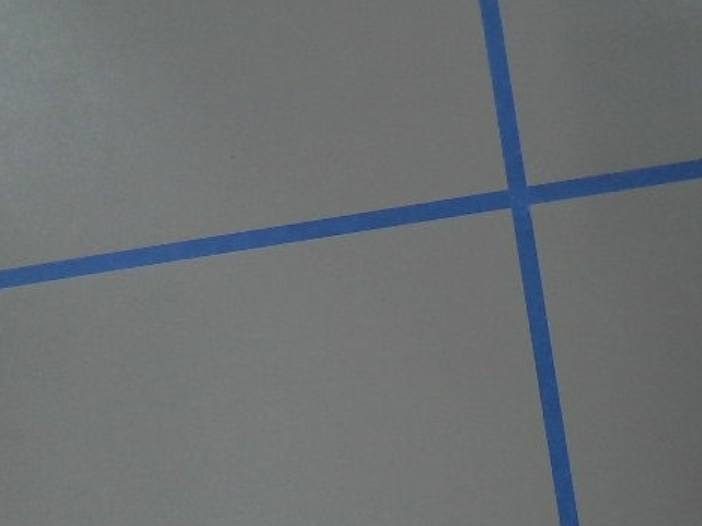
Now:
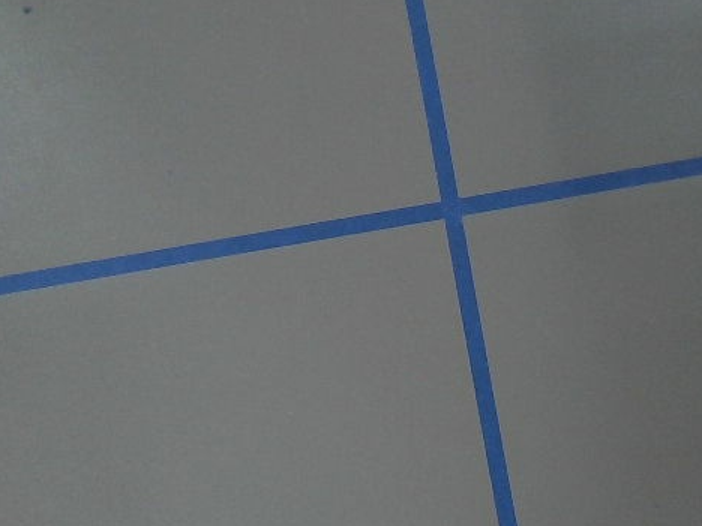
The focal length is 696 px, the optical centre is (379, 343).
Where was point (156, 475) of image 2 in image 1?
[212, 464]
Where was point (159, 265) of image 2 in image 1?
[219, 251]
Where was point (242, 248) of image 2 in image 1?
[302, 234]
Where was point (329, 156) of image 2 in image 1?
[393, 142]
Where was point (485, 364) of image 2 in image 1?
[549, 359]
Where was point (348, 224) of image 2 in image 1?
[411, 211]
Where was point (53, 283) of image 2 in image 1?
[112, 268]
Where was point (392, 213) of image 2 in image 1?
[457, 201]
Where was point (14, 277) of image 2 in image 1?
[73, 261]
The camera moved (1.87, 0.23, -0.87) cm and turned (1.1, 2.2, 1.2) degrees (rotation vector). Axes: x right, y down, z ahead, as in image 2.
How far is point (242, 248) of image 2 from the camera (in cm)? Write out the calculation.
Same point in image 1: (302, 234)
Lens distortion: small
Without the rotation = (302, 234) rotated by (-1.1, -2.2, -1.2) degrees = (273, 249)
Parallax in x = 273 - 242 = 31 px
Pixels from centre = 273 - 379 = -106 px
Depth = (focal length × move right - pixels from centre × move ahead) / parallax = (696 × 1.87 - (-106) × (-0.87)) / 31 = (1301.52 - 92.22) / 31 = 1209.3 / 31 = 39.0 cm
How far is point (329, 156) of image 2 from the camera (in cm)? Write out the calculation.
Same point in image 1: (393, 142)
Lens distortion: small
Without the rotation = (393, 142) rotated by (-1.1, -2.2, -1.2) degrees = (362, 156)
Parallax in x = 362 - 329 = 33 px
Pixels from centre = 362 - 379 = -17 px
Depth = (focal length × move right - pixels from centre × move ahead) / parallax = (696 × 1.87 - (-17) × (-0.87)) / 33 = (1301.52 - 14.79) / 33 = 1286.73 / 33 = 39.0 cm
